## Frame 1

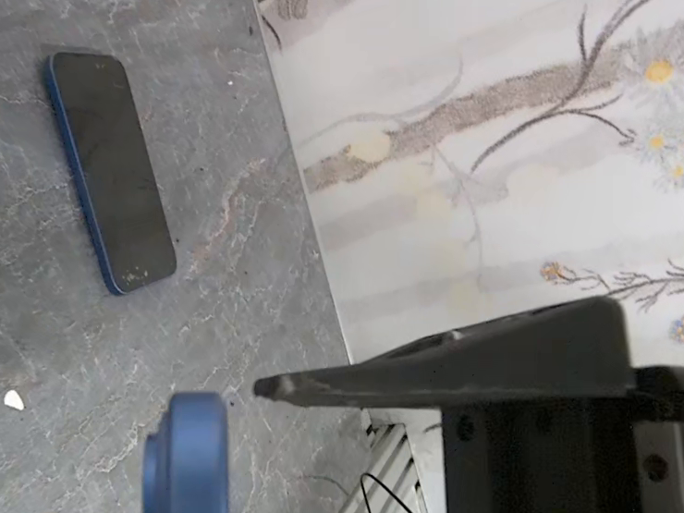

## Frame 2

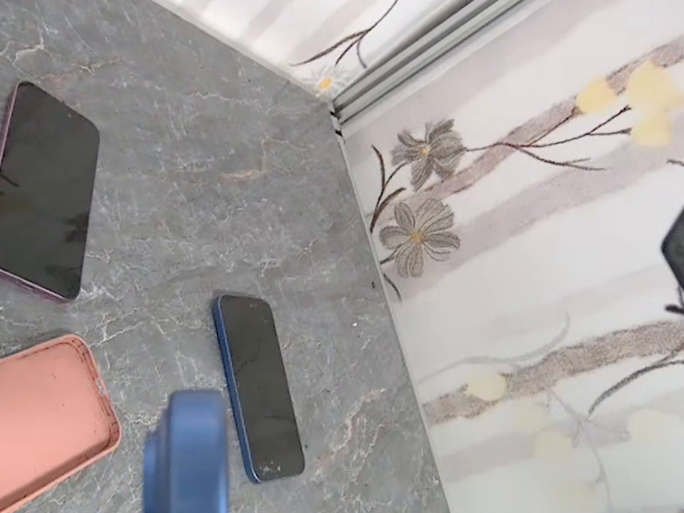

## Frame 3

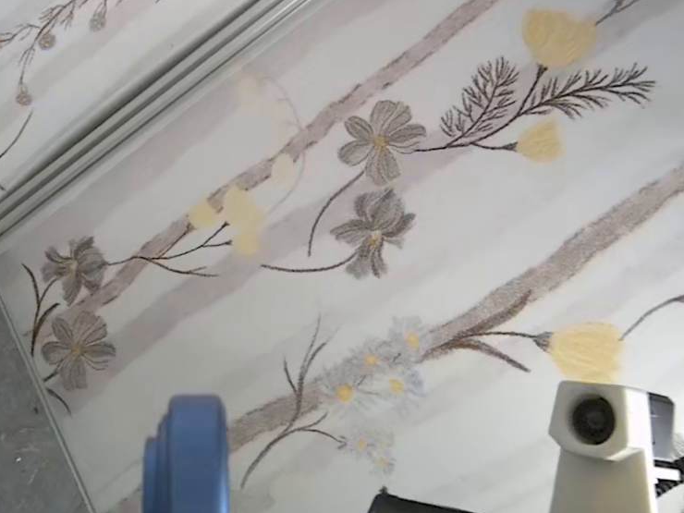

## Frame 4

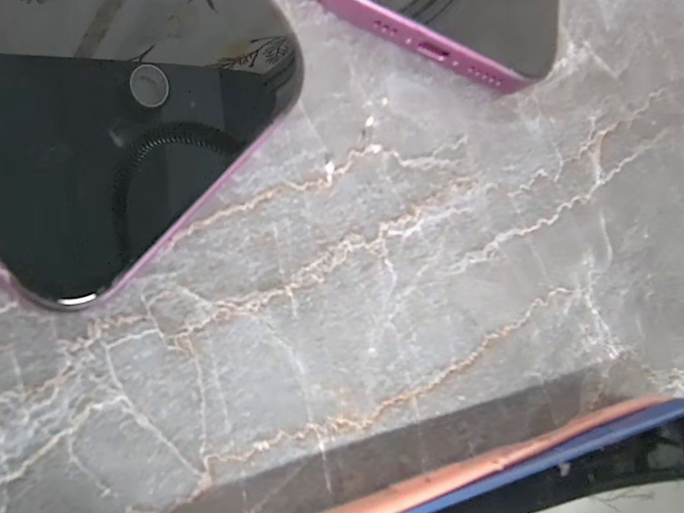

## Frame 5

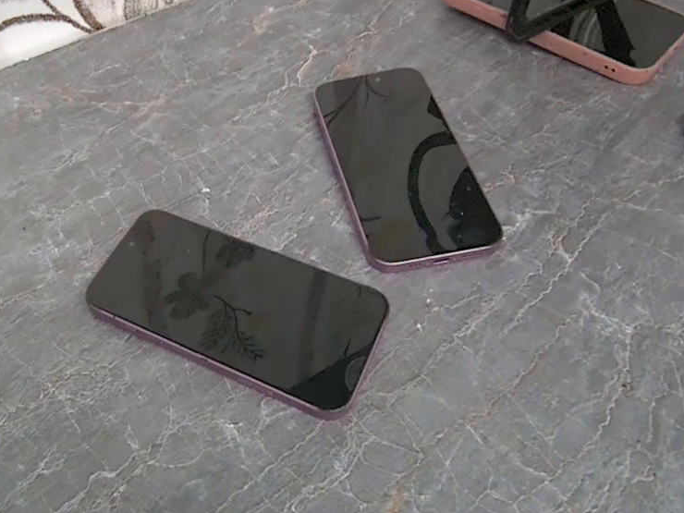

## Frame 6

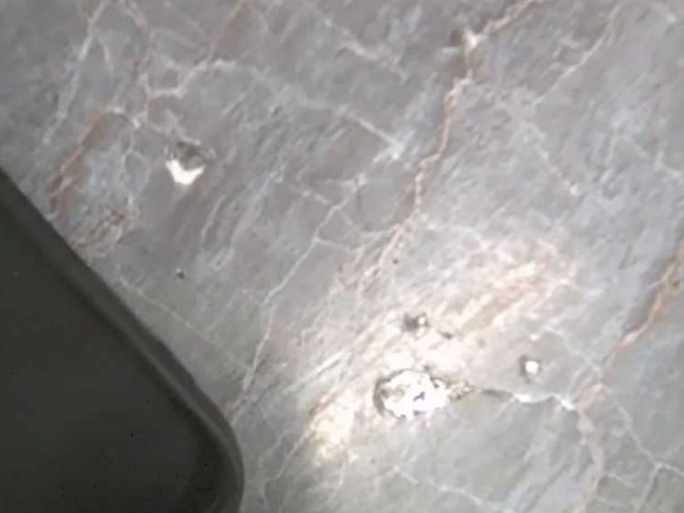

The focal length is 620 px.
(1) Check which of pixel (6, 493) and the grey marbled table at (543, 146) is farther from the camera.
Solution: The grey marbled table at (543, 146) is further away.
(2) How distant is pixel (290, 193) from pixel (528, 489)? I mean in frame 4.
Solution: Best guess: 0.075 m.
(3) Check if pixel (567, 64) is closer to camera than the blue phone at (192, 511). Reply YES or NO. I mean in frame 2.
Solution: NO
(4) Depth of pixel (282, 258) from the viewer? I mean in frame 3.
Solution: Maybe 0.794 m.
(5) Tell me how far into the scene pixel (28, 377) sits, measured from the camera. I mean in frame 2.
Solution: Estimated at 0.331 m.
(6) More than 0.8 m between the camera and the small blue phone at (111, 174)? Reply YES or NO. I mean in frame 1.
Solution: NO
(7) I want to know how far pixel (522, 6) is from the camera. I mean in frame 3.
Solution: That's 0.820 m.
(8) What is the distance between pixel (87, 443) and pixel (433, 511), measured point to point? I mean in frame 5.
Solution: Roughly 0.152 m in a straight line.
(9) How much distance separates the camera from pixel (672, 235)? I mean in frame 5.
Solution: It's roughly 0.367 m from the lens.
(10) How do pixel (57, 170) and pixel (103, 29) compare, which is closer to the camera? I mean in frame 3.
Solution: Pixel (103, 29) sits closer.
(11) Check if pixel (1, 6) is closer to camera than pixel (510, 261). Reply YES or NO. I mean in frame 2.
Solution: YES
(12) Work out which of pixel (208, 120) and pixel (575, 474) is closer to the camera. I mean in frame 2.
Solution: It's pixel (208, 120).
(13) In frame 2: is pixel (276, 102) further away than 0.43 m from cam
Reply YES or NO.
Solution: YES
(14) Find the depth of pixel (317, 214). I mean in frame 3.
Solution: Around 0.800 m.
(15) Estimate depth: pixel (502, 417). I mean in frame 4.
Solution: Looks like 0.151 m.
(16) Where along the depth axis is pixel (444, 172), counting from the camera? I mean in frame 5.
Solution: 0.375 m, roughly.
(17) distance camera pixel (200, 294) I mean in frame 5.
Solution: Pixel (200, 294) sits about 0.309 m away.
